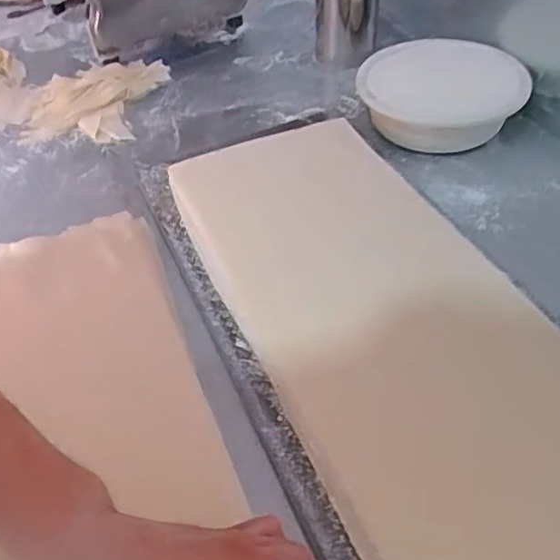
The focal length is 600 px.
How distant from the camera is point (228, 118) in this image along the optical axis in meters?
0.824

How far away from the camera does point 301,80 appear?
89.4 centimetres

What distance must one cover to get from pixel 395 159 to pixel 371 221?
0.530 feet

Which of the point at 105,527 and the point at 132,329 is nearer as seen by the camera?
the point at 105,527

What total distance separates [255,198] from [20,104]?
0.452 meters

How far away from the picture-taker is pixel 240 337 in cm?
52.9

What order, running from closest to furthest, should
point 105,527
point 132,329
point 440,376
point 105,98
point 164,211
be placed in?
1. point 105,527
2. point 440,376
3. point 132,329
4. point 164,211
5. point 105,98

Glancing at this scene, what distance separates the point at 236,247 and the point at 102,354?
0.175 m

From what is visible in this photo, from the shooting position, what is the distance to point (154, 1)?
3.317 ft

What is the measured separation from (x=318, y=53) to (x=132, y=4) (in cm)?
36.1

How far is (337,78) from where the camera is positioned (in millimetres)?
899

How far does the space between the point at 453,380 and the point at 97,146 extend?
56.2 centimetres

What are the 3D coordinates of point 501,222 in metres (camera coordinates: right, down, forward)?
(0.233, -0.060, 0.644)

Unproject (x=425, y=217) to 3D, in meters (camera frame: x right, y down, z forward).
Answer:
(0.142, -0.061, 0.598)

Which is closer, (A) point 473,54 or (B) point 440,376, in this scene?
(B) point 440,376

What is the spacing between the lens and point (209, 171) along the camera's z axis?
2.282ft

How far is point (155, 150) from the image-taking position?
0.782m

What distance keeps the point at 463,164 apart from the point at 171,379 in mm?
437

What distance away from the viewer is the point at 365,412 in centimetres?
48.6

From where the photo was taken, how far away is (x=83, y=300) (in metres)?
0.571

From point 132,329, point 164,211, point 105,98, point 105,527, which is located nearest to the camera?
point 105,527

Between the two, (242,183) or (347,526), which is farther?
(242,183)

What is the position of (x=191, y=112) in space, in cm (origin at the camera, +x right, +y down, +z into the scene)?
(-12.2, -23.1, 83.2)
